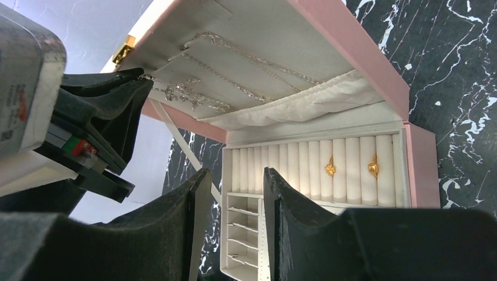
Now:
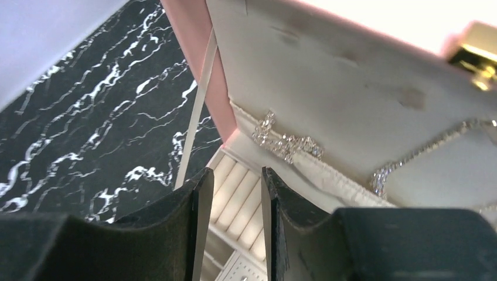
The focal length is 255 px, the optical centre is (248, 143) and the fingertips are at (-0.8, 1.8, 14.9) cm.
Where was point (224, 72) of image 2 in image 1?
[176, 109]
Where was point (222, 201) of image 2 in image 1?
[240, 177]
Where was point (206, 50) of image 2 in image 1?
[155, 108]
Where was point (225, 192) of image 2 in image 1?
[241, 170]
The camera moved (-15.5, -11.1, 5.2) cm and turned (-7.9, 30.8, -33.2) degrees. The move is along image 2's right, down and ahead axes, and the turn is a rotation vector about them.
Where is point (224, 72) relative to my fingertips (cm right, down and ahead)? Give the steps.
Match in image 1: (176, 109)
Lens distortion: small
With the camera's turn undone = (176, 109) rotated by (7.9, -30.8, 33.2) degrees = (44, -43)
Parallax in x = 44 - 224 = -180 px
Pixels from centre = 44 - 248 = -204 px
Depth = (focal length · move right - pixels from centre · move ahead) / parallax = (255 · (-15.5) - (-204) · 5.2) / (-180) = (-3952.5 - (-1060.8)) / (-180) = -2891.7 / (-180) = 16.1 cm
Right of the camera = (x - centre x) · depth / focal length = (224 - 248) · 16.1 / 255 = -1.5 cm
Down from the camera = (y - centre y) · depth / focal length = (72 - 143) · 16.1 / 255 = -4.5 cm
Offset = (right, down, depth) - fingertips = (-1.5, -4.5, 16.1) - (-0.8, 1.8, 14.9) = (-0.7, -6.3, 1.2) cm
If I closed now, would that point be between the fingertips? no
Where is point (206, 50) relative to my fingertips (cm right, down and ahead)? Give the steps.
Match in image 1: (155, 108)
Lens distortion: small
With the camera's turn undone = (155, 108) rotated by (7.9, -30.8, 33.2) degrees = (10, -72)
Parallax in x = 10 - 206 = -196 px
Pixels from centre = 10 - 248 = -238 px
Depth = (focal length · move right - pixels from centre · move ahead) / parallax = (255 · (-15.5) - (-238) · 5.2) / (-196) = (-3952.5 - (-1237.6)) / (-196) = -2714.9 / (-196) = 13.9 cm
Right of the camera = (x - centre x) · depth / focal length = (206 - 248) · 13.9 / 255 = -2.3 cm
Down from the camera = (y - centre y) · depth / focal length = (50 - 143) · 13.9 / 255 = -5.1 cm
Offset = (right, down, depth) - fingertips = (-2.3, -5.1, 13.9) - (-0.8, 1.8, 14.9) = (-1.5, -6.9, -1.0) cm
If I closed now, would that point be between the fingertips? no
